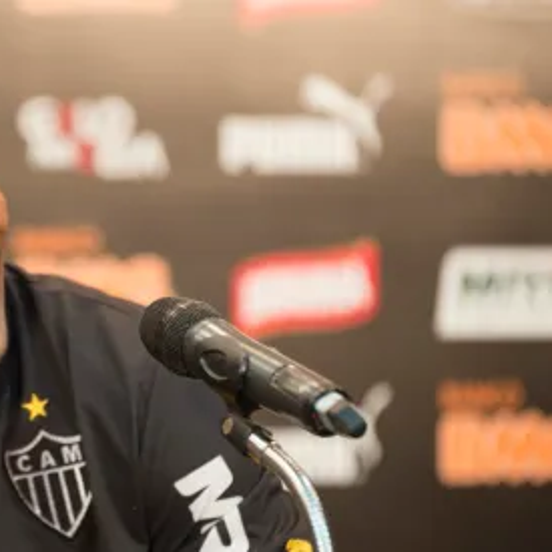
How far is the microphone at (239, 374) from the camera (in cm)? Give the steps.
Edge pixels: (148, 305), (361, 436)
Actual span parallel to the image plane ≈ 16.9 cm
Span in pixels = √((361 − 148)² + (436 − 305)²) = 250 px
Focal length ≈ 3530 px
Depth = focal length × actual span / span in pixels = 3530 × 16.9 / 250 = 238.6 cm
